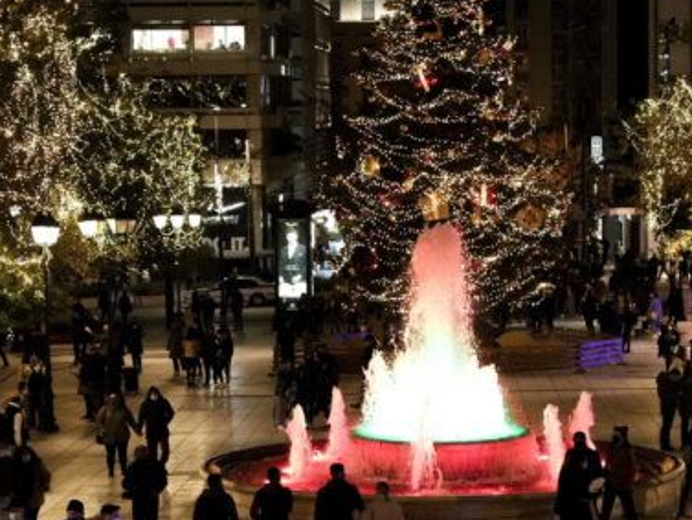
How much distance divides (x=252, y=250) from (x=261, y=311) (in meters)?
17.5

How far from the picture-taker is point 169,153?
5979cm

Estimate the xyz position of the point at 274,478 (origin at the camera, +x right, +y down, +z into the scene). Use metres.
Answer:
(-0.73, 2.22, 18.44)

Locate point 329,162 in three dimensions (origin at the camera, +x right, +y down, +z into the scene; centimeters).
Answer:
(-49, -287, 5325)

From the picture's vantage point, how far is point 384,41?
150 ft

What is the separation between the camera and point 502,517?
71.6 ft

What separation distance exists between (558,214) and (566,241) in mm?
25166

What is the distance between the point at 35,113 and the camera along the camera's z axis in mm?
45743

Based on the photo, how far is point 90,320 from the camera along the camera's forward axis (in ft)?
148

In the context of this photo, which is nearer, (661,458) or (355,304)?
(661,458)

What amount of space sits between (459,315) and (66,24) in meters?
25.9

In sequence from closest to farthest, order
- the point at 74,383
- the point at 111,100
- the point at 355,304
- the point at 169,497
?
the point at 169,497 → the point at 74,383 → the point at 355,304 → the point at 111,100

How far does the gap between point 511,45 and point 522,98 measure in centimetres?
173

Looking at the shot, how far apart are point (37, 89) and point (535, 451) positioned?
25.4 meters

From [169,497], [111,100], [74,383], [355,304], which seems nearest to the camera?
[169,497]

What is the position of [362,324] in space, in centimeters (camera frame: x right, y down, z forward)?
(43, 167, 4692)

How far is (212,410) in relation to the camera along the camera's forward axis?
33.6 metres

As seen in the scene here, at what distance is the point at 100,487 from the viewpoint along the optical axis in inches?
985

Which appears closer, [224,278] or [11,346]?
[11,346]

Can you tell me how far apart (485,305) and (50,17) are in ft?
41.8

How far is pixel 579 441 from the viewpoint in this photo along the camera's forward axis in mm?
20104

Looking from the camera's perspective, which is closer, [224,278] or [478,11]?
[478,11]

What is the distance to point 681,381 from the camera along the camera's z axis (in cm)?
2720
